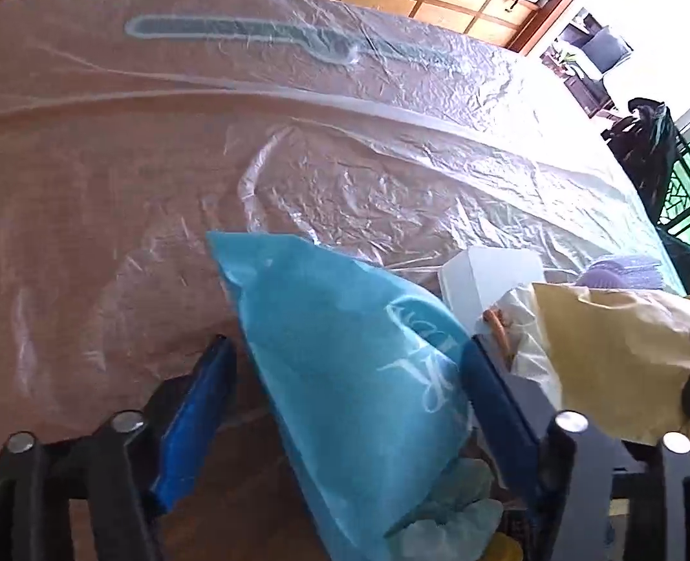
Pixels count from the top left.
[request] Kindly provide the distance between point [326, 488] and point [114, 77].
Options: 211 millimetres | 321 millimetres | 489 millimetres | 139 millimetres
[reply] 211 millimetres
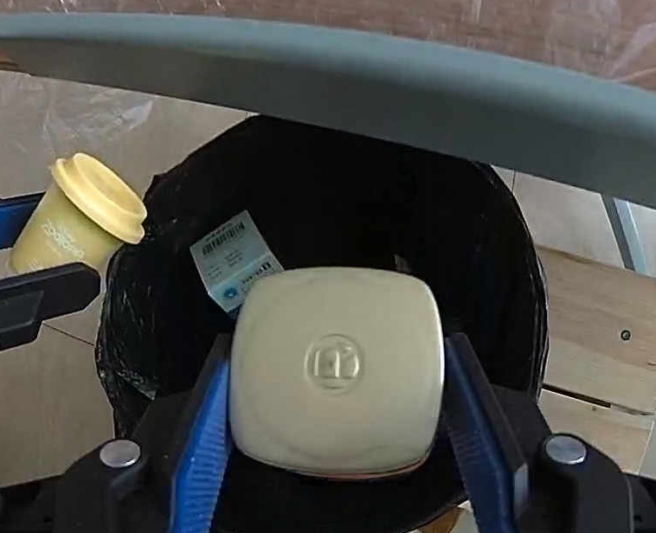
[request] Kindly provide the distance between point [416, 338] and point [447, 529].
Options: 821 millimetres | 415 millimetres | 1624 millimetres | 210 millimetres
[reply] 821 millimetres
